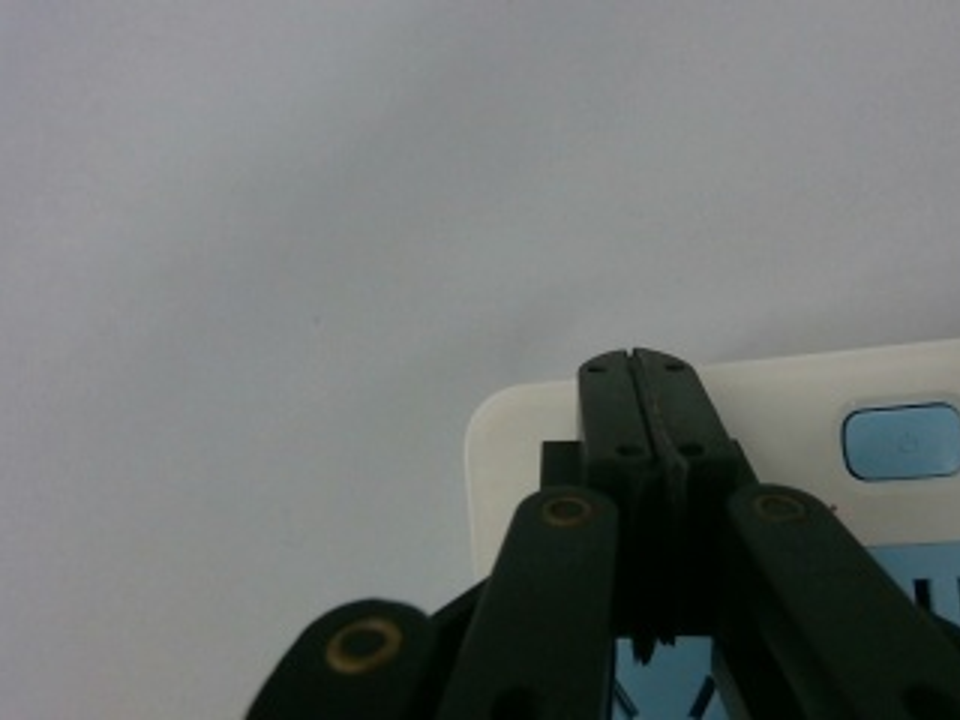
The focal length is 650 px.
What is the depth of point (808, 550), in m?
0.07
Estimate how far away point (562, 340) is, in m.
0.15
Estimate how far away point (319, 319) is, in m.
0.16
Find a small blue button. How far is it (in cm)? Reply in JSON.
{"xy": [904, 442], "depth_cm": 10.3}
